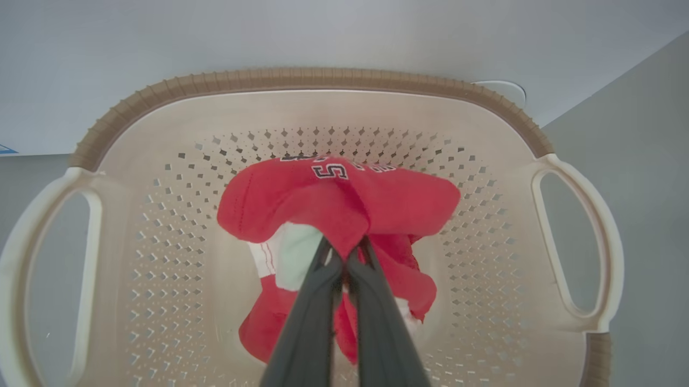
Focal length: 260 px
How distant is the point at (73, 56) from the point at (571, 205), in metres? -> They're about 0.525 metres apart.
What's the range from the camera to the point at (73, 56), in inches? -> Looks like 5.1 inches.
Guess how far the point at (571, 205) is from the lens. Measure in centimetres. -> The point at (571, 205) sits about 36.0 centimetres away.
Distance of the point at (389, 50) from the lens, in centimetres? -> I'd say 15.2 centimetres.
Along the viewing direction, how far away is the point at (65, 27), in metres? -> It's 0.113 metres away.
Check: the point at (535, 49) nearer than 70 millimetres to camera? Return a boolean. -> False
